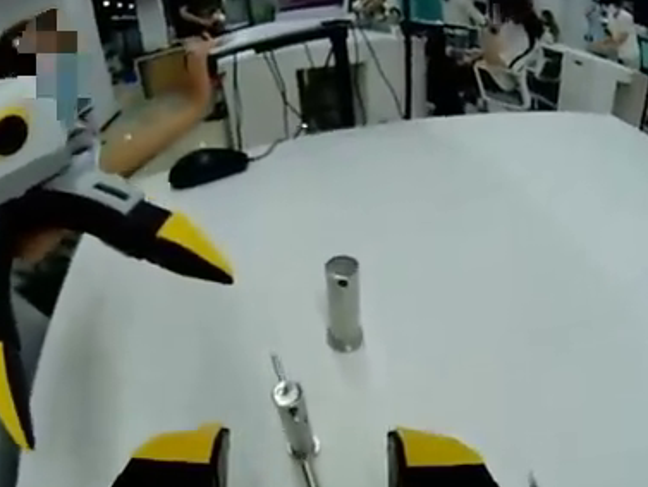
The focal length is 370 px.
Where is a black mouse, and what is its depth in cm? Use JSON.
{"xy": [201, 166], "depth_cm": 44.3}
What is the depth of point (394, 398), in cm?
20.3
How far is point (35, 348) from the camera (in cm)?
26.8
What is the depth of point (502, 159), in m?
0.425
